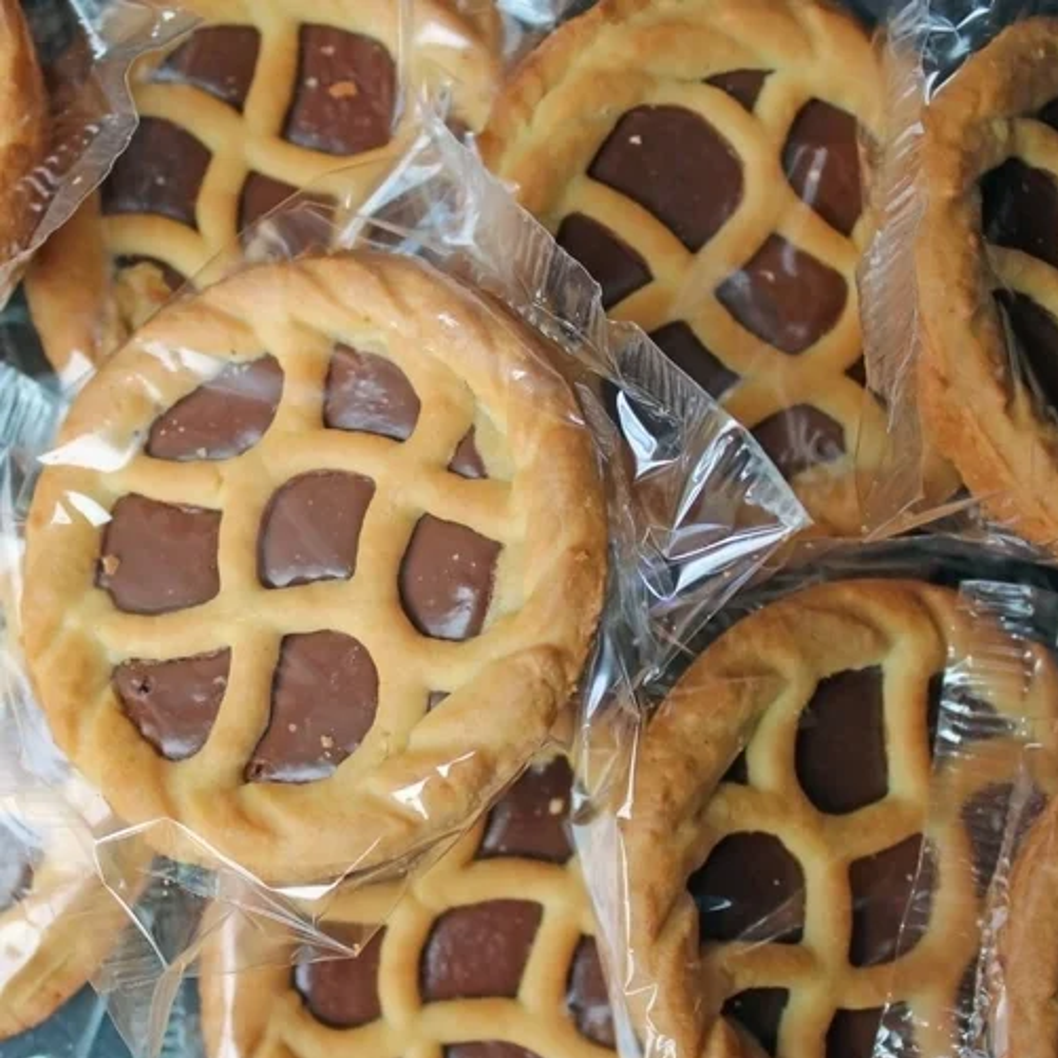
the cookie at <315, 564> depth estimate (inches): 11.2
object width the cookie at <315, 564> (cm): 8.4
